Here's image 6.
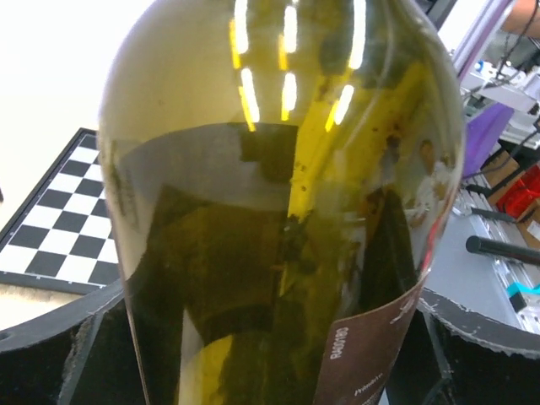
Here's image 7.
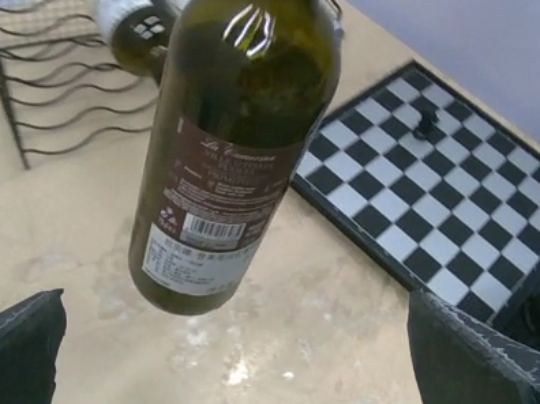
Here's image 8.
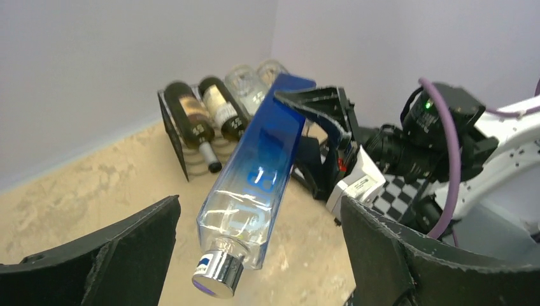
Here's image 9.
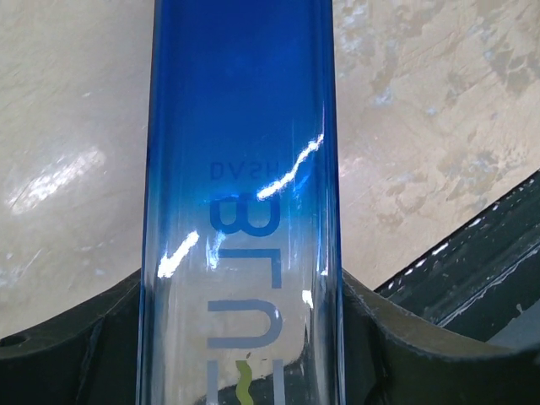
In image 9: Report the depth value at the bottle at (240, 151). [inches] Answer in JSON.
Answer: {"answer_in": 4.3}
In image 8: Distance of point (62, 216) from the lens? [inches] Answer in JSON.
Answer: {"answer_in": 23.6}
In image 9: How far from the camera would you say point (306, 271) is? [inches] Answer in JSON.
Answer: {"answer_in": 4.1}
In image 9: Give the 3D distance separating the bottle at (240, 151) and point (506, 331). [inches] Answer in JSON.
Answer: {"answer_in": 14.6}
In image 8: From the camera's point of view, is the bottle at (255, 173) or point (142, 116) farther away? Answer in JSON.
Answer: {"answer": "point (142, 116)"}
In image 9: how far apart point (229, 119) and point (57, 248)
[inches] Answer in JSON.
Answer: {"answer_in": 8.0}
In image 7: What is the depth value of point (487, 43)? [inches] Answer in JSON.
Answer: {"answer_in": 33.0}
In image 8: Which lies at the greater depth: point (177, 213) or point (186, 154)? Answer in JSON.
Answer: {"answer": "point (186, 154)"}
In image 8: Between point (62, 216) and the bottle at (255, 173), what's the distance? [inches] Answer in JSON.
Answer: {"answer_in": 22.7}
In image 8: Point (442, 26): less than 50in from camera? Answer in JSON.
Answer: {"answer": true}
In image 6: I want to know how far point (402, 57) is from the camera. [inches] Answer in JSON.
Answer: {"answer_in": 2.5}
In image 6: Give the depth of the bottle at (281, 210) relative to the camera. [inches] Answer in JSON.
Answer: {"answer_in": 2.5}
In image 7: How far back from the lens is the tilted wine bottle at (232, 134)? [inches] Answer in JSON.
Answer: {"answer_in": 9.4}
